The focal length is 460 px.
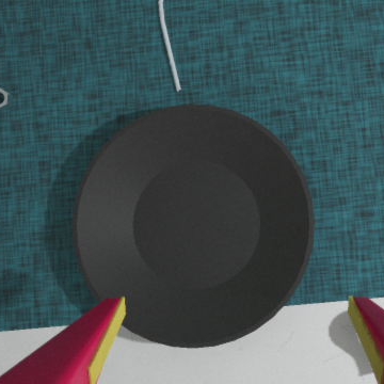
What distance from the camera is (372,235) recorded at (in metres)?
0.288

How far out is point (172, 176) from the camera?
12.06 inches

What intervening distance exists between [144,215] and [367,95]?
16.7cm

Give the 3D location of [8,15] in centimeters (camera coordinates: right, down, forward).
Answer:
(-12.7, -12.2, 33.7)

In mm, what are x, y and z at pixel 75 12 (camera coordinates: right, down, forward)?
(-80, -124, 330)

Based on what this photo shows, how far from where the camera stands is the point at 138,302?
0.957ft

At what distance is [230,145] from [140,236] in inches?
3.27

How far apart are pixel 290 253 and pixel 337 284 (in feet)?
0.133

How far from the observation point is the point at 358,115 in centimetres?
29.5

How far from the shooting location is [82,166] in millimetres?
320

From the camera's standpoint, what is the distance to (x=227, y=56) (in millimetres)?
312

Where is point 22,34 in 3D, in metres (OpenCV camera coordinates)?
(-0.116, -0.109, 0.334)

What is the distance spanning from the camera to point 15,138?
32.9cm

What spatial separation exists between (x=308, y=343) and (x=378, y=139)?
13.9cm

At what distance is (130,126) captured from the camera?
0.294 m

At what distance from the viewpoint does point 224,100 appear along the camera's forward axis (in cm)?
31.0
